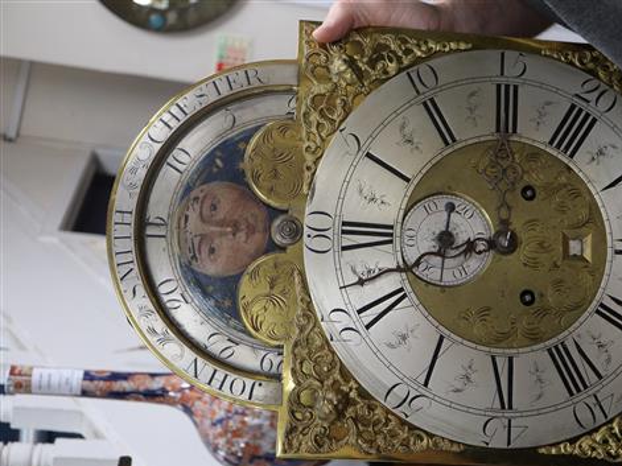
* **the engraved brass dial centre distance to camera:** 33.9 in
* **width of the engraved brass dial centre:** 5.6 in
